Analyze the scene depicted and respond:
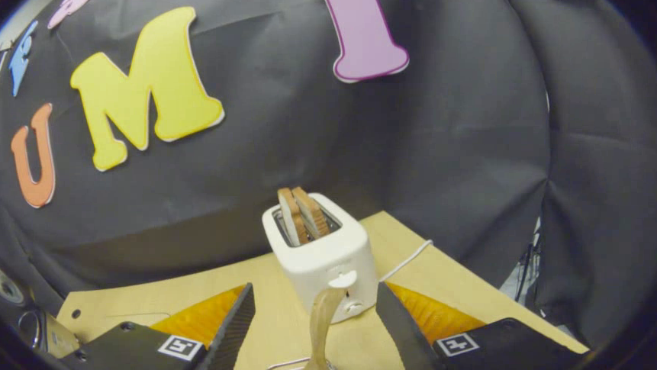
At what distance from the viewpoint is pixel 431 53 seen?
17.66 inches

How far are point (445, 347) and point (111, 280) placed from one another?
89.9 cm

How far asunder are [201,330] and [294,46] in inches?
19.07

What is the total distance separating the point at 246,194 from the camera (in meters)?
0.503

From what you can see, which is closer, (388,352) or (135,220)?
(388,352)

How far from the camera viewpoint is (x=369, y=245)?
31.7 cm

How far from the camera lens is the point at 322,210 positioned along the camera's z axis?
409mm

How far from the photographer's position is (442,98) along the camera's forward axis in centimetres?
49.7

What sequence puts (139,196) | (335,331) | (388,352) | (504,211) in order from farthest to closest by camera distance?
(504,211) → (139,196) → (335,331) → (388,352)

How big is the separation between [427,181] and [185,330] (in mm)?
610

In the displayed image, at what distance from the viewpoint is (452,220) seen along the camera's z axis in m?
0.601

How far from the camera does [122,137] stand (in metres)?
0.391

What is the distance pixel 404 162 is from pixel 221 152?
0.403 m

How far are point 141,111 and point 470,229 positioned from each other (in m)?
0.835

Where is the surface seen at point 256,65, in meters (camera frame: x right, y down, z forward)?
(-0.128, -0.252, 0.402)

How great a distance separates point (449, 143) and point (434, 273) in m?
0.341

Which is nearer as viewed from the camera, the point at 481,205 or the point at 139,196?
the point at 139,196

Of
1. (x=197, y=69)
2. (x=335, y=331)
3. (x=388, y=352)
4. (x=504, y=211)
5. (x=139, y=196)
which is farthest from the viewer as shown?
(x=504, y=211)

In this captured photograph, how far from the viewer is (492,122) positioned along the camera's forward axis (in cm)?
48.3

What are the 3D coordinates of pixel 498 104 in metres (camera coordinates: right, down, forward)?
(0.397, -0.215, 0.457)

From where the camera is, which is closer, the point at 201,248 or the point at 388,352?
the point at 388,352

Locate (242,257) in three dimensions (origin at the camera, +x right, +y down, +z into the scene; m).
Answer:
(-0.215, 0.206, 0.581)

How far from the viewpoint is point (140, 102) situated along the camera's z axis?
14.72 inches
